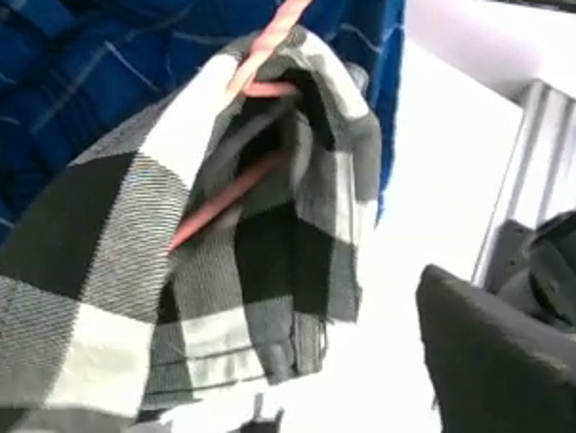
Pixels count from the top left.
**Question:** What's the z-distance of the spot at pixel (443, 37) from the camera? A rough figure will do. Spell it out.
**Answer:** Eighty-five centimetres

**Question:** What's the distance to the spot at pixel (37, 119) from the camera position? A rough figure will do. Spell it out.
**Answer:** Fifty-three centimetres

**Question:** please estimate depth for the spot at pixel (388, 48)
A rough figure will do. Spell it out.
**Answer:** Thirty-nine centimetres

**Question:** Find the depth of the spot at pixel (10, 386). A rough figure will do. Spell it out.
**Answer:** Fifteen centimetres

